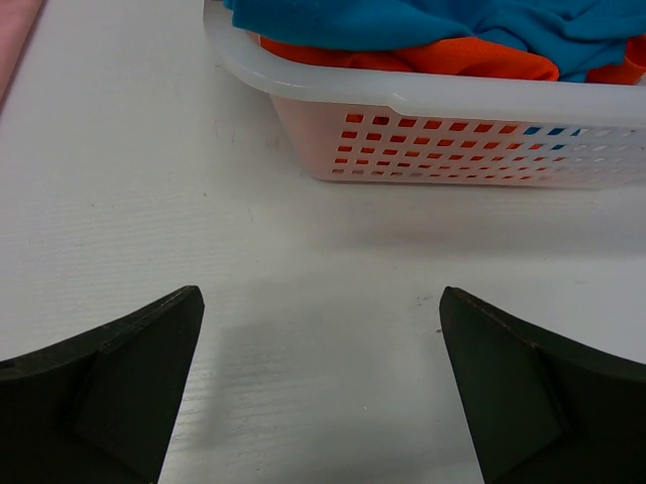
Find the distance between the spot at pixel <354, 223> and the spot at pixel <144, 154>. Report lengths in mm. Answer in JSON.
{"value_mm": 130}
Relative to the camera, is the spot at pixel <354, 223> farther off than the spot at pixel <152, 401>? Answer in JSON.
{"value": true}
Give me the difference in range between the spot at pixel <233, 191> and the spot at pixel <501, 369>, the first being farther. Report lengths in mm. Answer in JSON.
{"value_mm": 128}
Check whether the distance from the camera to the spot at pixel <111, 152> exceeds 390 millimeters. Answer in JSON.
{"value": false}
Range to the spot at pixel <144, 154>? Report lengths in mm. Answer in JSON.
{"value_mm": 233}
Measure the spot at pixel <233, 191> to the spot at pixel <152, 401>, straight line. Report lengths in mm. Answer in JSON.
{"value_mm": 138}
